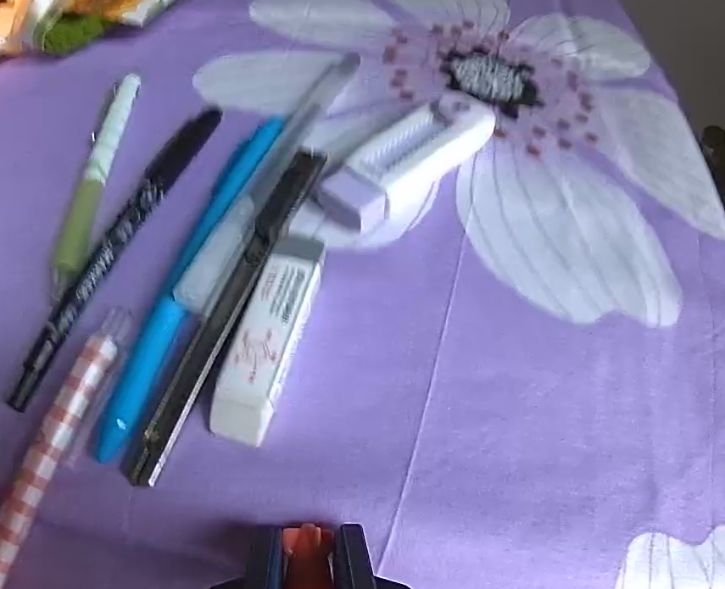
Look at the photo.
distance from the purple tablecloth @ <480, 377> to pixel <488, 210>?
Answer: about 0.066 m
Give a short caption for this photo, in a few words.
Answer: Stationery on a floral tablecloth
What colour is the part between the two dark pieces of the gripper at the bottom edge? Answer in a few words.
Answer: Red or orange-red
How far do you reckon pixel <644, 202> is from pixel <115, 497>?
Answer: about 0.220 m
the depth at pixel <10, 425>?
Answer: about 0.136 m
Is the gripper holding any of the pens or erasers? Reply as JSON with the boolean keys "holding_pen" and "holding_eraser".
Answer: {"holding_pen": false, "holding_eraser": false}
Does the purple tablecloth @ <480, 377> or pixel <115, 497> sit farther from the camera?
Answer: the purple tablecloth @ <480, 377>
